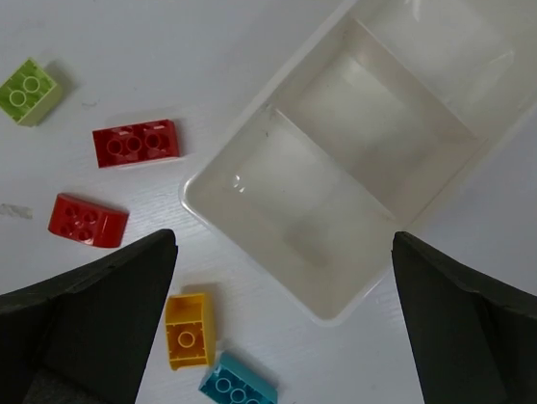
L/R of the blue brick at (232, 384) w.r.t. gripper = left
